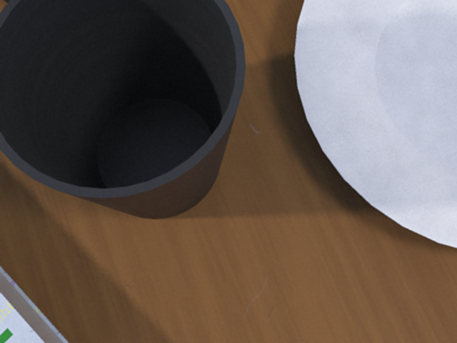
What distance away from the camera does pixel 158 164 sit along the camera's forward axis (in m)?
0.298

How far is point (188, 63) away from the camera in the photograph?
26.9 centimetres

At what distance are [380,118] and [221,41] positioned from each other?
0.105m

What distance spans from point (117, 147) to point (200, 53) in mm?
73

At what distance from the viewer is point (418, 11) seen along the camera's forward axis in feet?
1.028

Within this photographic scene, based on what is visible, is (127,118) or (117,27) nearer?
(117,27)

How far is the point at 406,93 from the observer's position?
0.302 m

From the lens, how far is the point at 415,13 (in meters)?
0.313

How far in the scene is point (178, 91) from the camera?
29.7 centimetres

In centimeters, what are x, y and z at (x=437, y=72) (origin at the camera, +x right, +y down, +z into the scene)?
(10.0, -4.7, 30.4)

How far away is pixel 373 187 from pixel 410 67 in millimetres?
69

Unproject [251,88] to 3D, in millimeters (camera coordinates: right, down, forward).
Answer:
(11, -41, 311)

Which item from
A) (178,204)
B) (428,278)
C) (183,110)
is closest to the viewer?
(178,204)

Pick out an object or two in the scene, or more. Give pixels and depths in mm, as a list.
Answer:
- cup [121,98]: 298 mm

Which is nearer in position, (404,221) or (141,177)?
(404,221)

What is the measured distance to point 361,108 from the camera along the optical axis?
29.6 cm

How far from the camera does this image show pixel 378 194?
274 millimetres

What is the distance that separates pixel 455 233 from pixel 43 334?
0.178 m
